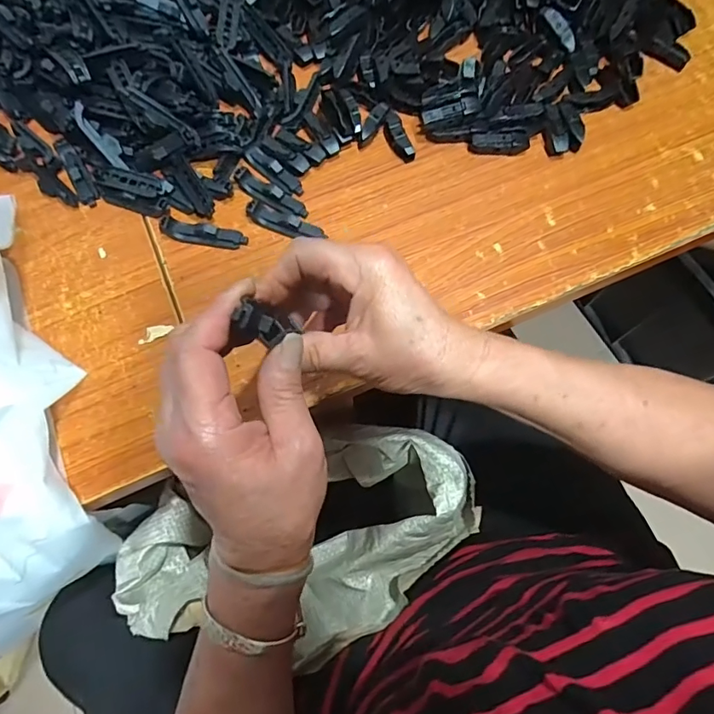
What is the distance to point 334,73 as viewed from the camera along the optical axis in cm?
46.8

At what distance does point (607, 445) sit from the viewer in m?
0.279

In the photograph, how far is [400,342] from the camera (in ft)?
0.822

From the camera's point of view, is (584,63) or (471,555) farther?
(584,63)

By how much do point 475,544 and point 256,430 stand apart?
297mm

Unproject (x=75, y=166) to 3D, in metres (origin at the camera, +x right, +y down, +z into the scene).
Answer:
(-0.264, -0.179, 0.448)

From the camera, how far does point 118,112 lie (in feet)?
1.439

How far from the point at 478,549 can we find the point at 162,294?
1.182 feet

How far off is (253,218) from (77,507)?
0.273m

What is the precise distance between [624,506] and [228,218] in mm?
440

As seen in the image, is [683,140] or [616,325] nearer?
[683,140]

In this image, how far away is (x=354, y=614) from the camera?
46.4cm

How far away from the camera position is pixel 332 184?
0.449 m

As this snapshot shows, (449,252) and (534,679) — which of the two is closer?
(534,679)

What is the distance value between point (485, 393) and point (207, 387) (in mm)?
150

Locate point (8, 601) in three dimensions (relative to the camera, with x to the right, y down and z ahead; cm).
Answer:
(-27.5, 19.2, 37.6)

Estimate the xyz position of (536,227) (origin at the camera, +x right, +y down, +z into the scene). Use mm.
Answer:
(161, -117, 430)

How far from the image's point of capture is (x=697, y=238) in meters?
0.421

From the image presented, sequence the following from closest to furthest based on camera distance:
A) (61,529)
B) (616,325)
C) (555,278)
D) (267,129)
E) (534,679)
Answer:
1. (534,679)
2. (61,529)
3. (555,278)
4. (267,129)
5. (616,325)

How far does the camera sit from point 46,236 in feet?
1.443

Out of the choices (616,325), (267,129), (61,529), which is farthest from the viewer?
(616,325)

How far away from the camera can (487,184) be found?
445 millimetres

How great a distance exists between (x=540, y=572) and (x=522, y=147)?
1.207ft
